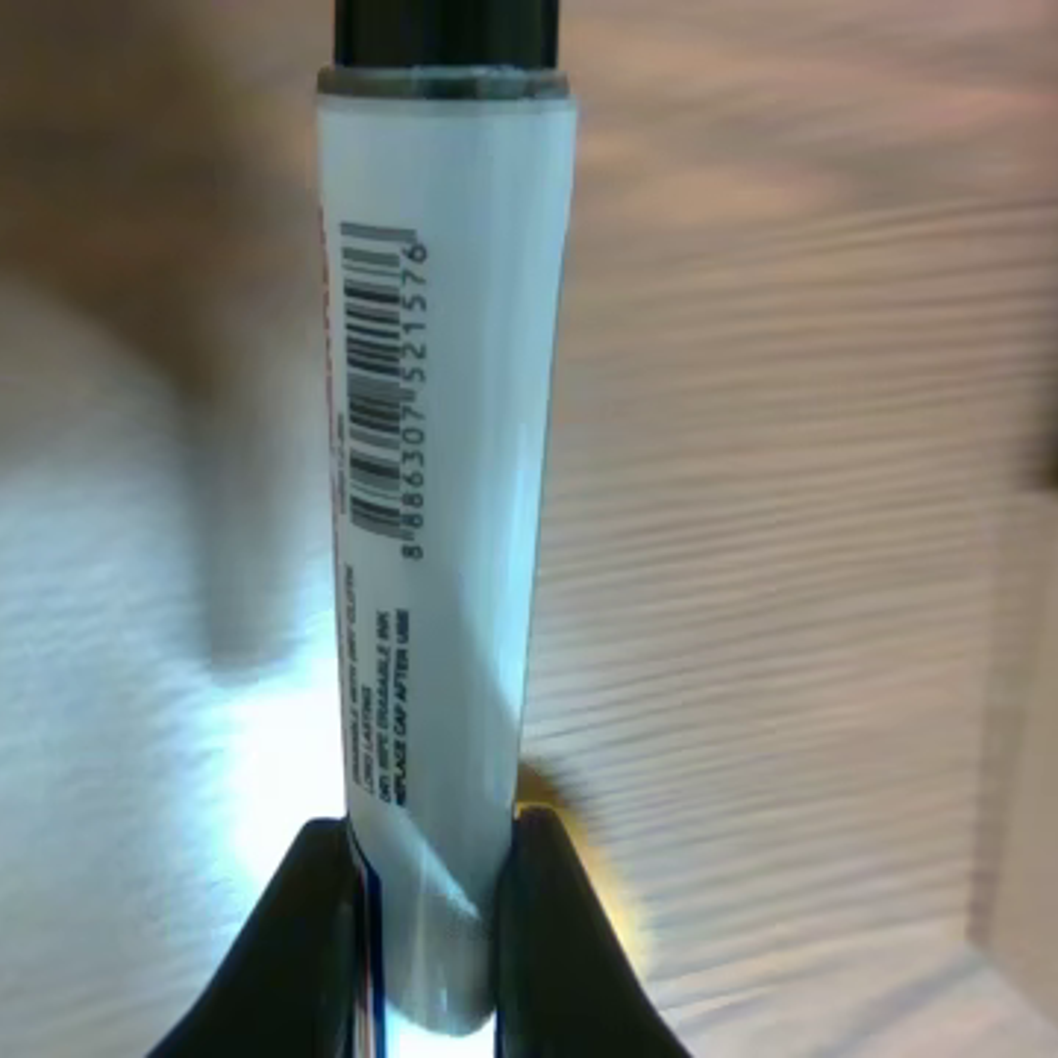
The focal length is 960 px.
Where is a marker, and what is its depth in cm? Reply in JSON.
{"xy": [448, 113], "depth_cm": 5.6}
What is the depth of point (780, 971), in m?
0.227
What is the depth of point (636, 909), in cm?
20.2
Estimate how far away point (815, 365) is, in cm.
16.3
